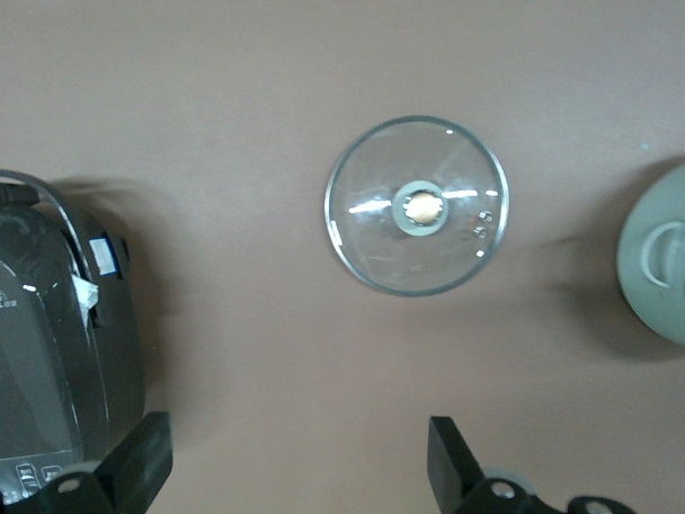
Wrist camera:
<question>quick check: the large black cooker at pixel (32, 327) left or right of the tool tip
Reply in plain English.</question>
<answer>The large black cooker at pixel (32, 327) lies to the gripper's left.</answer>
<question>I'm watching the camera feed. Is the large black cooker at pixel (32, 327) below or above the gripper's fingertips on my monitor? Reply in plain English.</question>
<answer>In the frame, the large black cooker at pixel (32, 327) is above the gripper's fingertips.</answer>
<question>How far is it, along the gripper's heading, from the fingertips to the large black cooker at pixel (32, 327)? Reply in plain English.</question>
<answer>In the gripper's forward direction, the gap from the tips to the large black cooker at pixel (32, 327) measures 27.1 centimetres.</answer>
